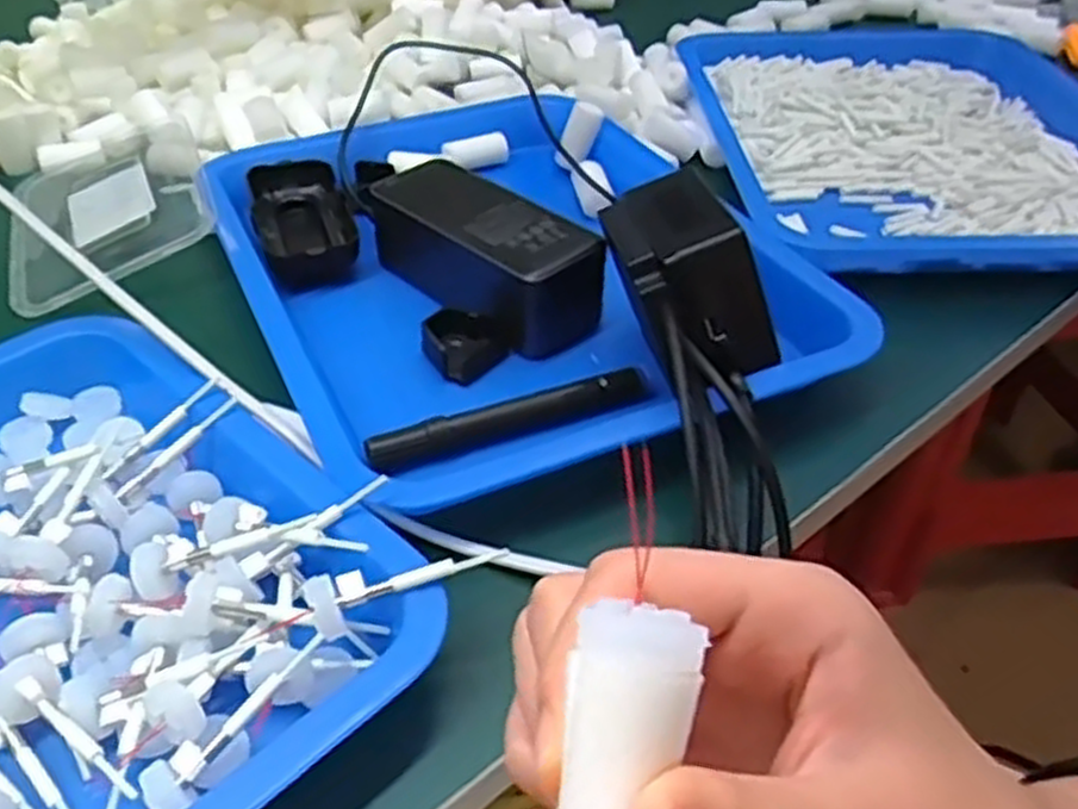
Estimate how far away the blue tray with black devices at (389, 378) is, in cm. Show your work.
Endpoints: (326, 471), (856, 295)
Actual span ≈ 29.0 cm
Apparent span = sqrt((856 - 326)^2 + (471 - 295)^2) = 558 px
Focal length ≈ 940 px
Depth = focal length * actual span / apparent span = 940 * 29.0 / 558 = 48.9 cm
